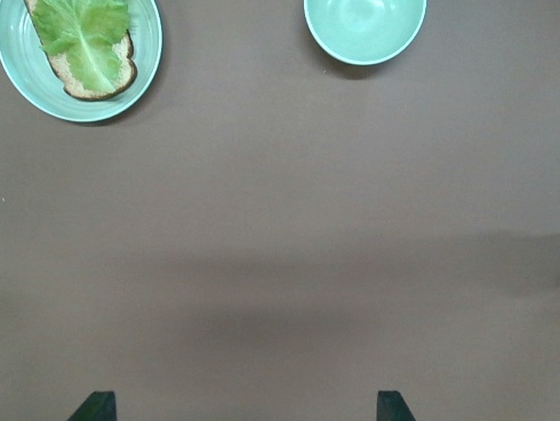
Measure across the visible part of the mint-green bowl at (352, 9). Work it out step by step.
Real span ≈ 13.5 cm
Opposite edges: (304, 9), (425, 9)
Apparent span = 425 - 304 = 121 px
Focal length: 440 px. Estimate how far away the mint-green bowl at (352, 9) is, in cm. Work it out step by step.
Distance = focal length * real span / apparent span = 440 * 13.5 / 121 = 49.1 cm
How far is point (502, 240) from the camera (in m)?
0.580
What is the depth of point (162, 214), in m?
0.581
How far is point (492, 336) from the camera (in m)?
0.602
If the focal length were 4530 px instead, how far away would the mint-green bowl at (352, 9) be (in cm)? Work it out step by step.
Distance = focal length * real span / apparent span = 4530 * 13.5 / 121 = 505.4 cm
